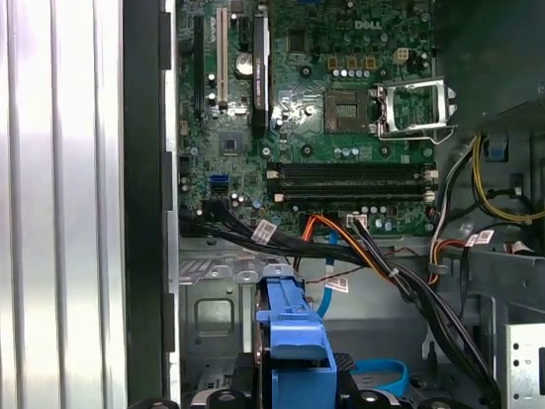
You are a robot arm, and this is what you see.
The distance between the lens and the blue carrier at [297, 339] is 0.123 m.
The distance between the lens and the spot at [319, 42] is 0.382 m.
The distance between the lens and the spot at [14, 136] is 0.371 m.
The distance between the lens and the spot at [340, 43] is 0.383 m.
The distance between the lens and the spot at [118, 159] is 0.376 m.
